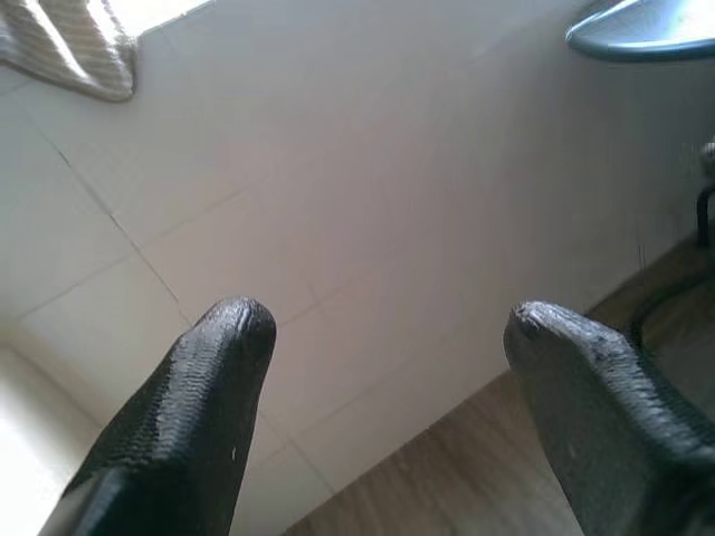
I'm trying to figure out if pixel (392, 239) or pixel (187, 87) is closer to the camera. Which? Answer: pixel (187, 87)
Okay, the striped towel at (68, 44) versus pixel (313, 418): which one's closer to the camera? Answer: striped towel at (68, 44)
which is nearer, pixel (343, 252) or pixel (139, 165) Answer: pixel (139, 165)
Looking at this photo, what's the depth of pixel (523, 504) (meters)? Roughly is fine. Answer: 0.80
